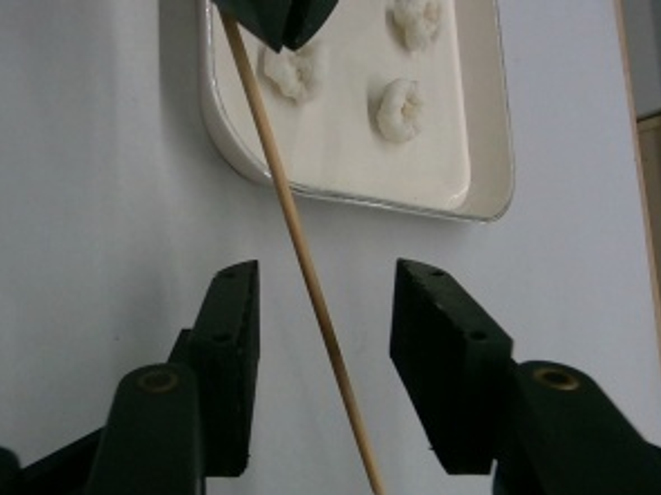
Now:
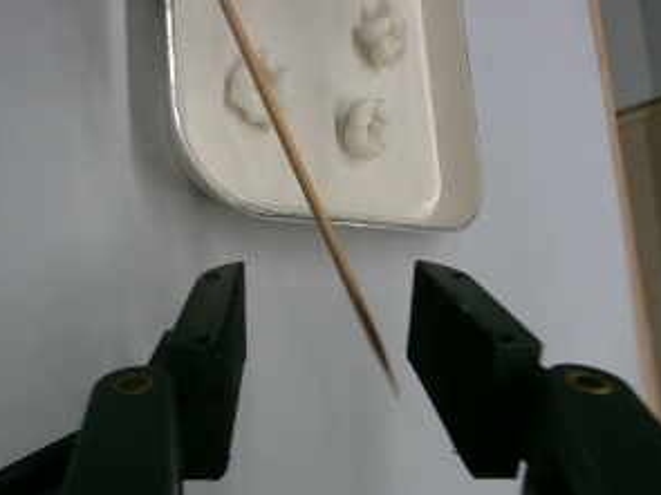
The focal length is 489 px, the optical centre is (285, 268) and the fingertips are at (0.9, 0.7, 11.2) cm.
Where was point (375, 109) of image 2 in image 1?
[410, 91]
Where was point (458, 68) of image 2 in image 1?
[491, 54]
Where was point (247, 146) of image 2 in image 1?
[279, 121]
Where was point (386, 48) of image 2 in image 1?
[421, 29]
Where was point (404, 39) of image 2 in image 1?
[438, 21]
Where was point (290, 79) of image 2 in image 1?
[326, 53]
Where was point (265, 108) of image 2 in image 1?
[300, 81]
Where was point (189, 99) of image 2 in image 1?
[223, 66]
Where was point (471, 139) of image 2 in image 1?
[504, 128]
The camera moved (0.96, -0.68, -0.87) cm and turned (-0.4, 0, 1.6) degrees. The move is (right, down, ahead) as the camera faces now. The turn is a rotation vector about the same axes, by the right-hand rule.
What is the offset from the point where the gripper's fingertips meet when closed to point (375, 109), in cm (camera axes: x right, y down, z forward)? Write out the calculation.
Match in image 1: (410, 91)
Lens distortion: small
With the camera's turn undone = (410, 91) rotated by (0.4, 0, -1.6) degrees = (405, 84)
Disparity in x = 405 − 375 = 30 px
Pixels from centre = 405 − 285 = 120 px
Depth = (focal length × move right − pixels from centre × move ahead) ÷ disparity = (489 × 0.96 − 120 × (-0.87)) ÷ 30 = (469.44 − (-104.4)) ÷ 30 = 573.84 ÷ 30 = 19.1 cm
Right of the camera = (x − centre x) × depth ÷ focal length = (375 − 285) × 19.1 ÷ 489 = 3.5 cm
Down from the camera = (y − centre y) × depth ÷ focal length = (109 − 268) × 19.1 ÷ 489 = -6.2 cm
Offset = (right, down, depth) − fingertips = (3.5, -6.2, 19.1) − (0.9, 0.7, 11.2) = (2.6, -6.9, 7.9) cm
If I closed now, would that point be between the fingertips? no
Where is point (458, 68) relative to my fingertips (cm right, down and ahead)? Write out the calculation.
Match in image 1: (491, 54)
Lens distortion: small
With the camera's turn undone = (491, 54) rotated by (0.4, 0, -1.6) degrees = (486, 44)
Disparity in x = 486 − 458 = 28 px
Pixels from centre = 486 − 285 = 201 px
Depth = (focal length × move right − pixels from centre × move ahead) ÷ disparity = (489 × 0.96 − 201 × (-0.87)) ÷ 28 = (469.44 − (-174.87)) ÷ 28 = 644.31 ÷ 28 = 23.0 cm
Right of the camera = (x − centre x) × depth ÷ focal length = (458 − 285) × 23.0 ÷ 489 = 8.1 cm
Down from the camera = (y − centre y) × depth ÷ focal length = (68 − 268) × 23.0 ÷ 489 = -9.4 cm
Offset = (right, down, depth) − fingertips = (8.1, -9.4, 23.0) − (0.9, 0.7, 11.2) = (7.2, -10.1, 11.8) cm
If I closed now, would that point be between the fingertips? no
